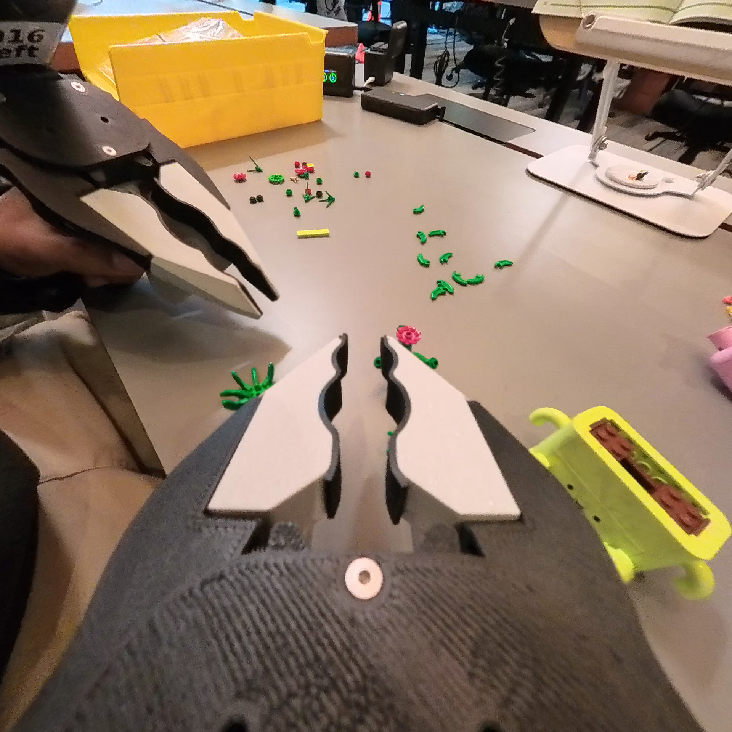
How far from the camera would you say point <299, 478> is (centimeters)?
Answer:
7.0
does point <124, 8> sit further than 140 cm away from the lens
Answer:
no
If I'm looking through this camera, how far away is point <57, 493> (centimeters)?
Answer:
19.6
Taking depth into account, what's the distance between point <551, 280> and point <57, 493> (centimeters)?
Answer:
41.2
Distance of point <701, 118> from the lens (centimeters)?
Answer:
136.1
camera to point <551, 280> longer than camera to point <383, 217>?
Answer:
no
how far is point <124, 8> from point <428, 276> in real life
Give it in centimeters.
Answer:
117.4
